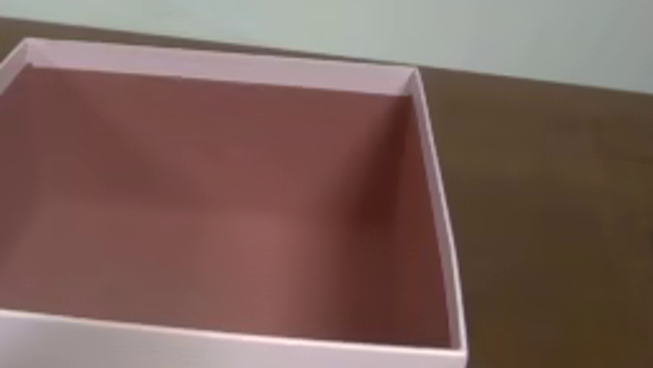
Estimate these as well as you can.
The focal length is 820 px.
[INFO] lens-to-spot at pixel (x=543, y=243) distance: 0.442 m.
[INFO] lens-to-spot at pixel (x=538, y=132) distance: 0.549 m.
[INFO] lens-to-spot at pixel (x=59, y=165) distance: 0.421 m.
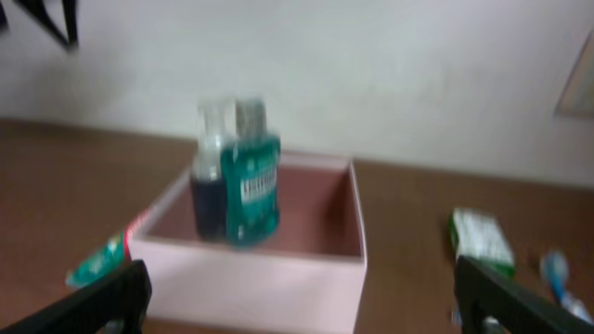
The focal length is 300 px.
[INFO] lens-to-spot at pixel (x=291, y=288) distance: 0.239 m.
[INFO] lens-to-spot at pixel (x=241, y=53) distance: 0.583 m.
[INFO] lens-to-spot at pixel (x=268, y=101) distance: 0.615 m.
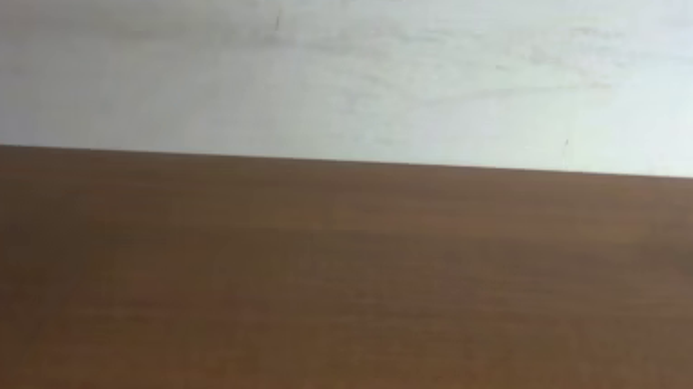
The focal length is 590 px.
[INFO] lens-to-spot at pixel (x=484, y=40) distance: 0.565 m.
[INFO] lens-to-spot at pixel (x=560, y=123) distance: 0.588 m.
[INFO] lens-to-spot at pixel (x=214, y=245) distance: 0.491 m.
